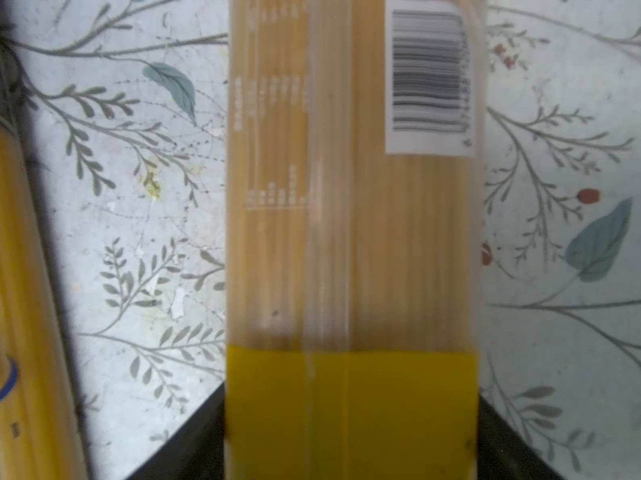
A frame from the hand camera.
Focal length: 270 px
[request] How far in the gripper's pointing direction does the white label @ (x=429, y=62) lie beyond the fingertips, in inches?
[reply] 0.7 inches
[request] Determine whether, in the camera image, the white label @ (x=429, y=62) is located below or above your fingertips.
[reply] Above
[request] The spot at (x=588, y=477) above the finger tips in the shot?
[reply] No
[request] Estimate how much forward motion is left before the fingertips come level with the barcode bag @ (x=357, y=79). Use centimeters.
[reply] 1.6 centimeters
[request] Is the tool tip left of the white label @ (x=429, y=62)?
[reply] Yes
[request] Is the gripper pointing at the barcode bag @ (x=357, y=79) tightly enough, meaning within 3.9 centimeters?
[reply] No
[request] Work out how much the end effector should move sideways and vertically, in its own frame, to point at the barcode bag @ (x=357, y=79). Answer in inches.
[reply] 0.2 inches to the right, then 3.5 inches up
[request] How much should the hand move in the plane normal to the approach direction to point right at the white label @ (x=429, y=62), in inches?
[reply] 0.9 inches to the right, then 3.7 inches up
